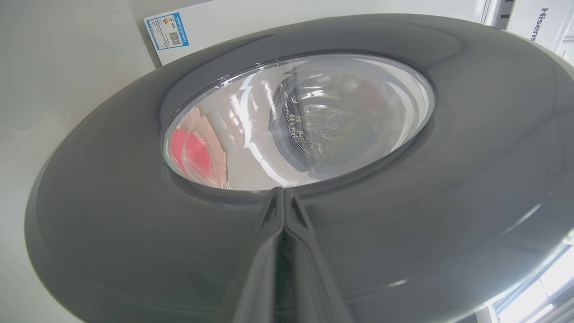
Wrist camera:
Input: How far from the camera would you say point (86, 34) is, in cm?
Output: 41.8 centimetres
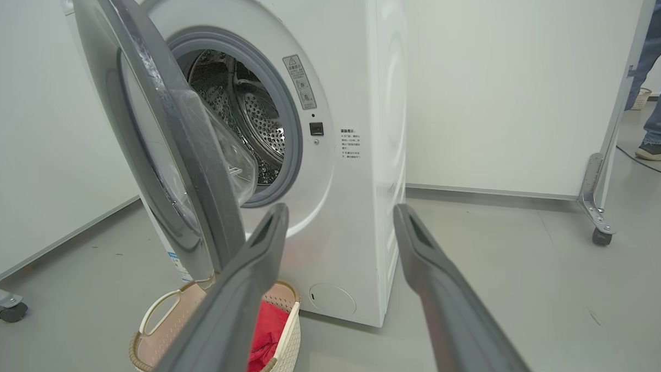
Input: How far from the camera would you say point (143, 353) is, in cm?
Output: 44.4 centimetres
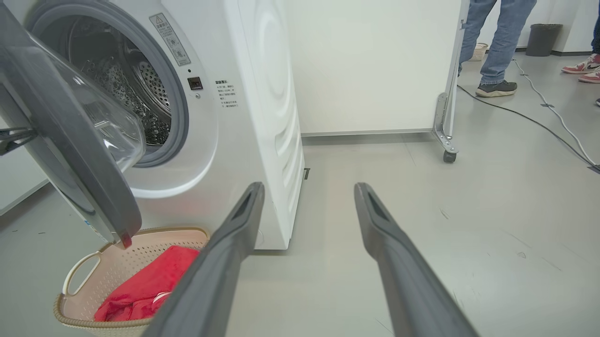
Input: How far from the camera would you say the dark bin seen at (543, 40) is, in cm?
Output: 186.3 centimetres
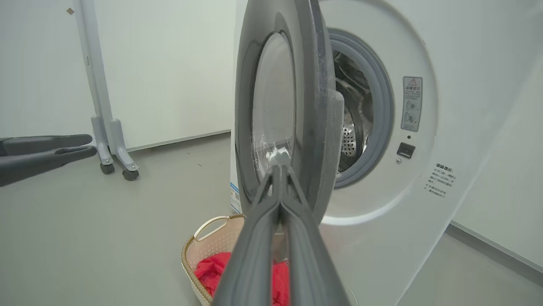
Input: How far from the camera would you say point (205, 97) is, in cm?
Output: 116.6 centimetres
